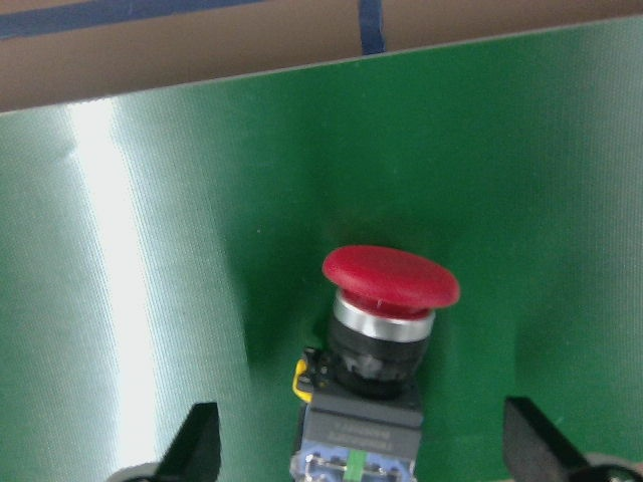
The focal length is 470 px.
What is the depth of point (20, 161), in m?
0.146
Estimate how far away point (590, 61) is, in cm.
13.7
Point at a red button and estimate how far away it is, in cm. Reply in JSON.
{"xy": [387, 281], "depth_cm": 13.1}
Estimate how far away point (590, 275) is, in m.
0.152
